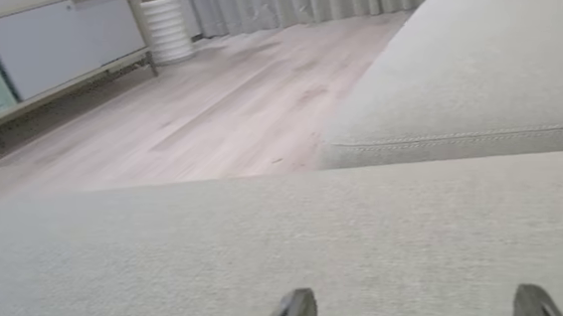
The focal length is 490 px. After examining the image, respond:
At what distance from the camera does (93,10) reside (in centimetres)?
285.1

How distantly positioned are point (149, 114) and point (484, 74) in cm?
200.5

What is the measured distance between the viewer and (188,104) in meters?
2.412

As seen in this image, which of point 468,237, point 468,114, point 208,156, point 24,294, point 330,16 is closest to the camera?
point 468,237

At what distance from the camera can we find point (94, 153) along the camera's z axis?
2.068m

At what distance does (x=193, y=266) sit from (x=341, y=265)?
9.3cm

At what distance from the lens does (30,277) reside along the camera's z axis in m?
0.357

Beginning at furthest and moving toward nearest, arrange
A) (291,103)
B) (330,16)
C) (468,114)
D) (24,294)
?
(330,16) → (291,103) → (468,114) → (24,294)

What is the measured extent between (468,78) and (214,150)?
124.6 centimetres

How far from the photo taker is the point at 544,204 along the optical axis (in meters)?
0.266

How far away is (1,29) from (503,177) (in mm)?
2454

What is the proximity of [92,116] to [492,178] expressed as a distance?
8.321ft

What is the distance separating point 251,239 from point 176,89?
8.202 ft

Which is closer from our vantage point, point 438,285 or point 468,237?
point 438,285

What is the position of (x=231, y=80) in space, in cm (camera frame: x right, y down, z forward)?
(-22.8, -36.4, 268.5)

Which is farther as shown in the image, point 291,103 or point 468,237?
point 291,103

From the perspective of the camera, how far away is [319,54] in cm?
279.1

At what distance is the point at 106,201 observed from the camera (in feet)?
1.562

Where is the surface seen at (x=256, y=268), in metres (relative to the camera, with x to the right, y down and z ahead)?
(-0.015, 0.062, 0.281)

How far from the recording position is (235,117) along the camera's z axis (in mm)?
2061

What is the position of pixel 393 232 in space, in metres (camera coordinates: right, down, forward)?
(0.063, 0.041, 0.278)

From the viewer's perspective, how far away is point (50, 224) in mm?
451
